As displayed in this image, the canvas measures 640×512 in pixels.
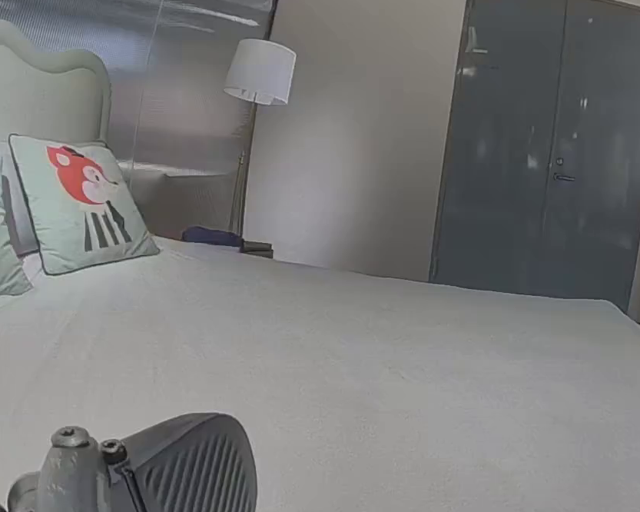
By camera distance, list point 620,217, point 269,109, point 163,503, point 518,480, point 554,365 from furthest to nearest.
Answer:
point 269,109
point 620,217
point 554,365
point 518,480
point 163,503

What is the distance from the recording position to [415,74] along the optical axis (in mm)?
2696

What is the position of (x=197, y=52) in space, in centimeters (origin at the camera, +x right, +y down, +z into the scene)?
(-75.7, -108.4, 228.2)

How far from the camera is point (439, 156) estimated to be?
2.729 m

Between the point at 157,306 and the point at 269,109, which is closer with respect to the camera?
the point at 157,306

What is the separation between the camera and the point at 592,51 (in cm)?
228.8

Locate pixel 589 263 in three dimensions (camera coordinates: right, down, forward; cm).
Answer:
(178.0, 7.8, 252.8)

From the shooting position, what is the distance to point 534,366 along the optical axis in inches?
28.02

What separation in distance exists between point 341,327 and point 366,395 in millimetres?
281

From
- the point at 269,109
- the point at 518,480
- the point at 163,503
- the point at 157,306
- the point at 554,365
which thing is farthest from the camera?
the point at 269,109

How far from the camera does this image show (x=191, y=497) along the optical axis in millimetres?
137

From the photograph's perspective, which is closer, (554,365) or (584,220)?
(554,365)

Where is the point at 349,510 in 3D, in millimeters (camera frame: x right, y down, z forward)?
(11, 244, 385)

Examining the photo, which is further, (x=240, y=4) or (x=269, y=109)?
(x=269, y=109)

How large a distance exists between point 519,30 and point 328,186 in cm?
169.1

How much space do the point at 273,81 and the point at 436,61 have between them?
45.43 inches

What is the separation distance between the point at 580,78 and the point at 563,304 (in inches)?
81.41

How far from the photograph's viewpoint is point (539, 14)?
2.367 meters

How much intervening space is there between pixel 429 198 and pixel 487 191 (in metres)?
0.386

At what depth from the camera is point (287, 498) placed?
15.77 inches

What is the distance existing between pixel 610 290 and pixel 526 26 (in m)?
1.945

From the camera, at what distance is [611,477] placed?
383 mm

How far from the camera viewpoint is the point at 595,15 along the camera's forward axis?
7.331 feet
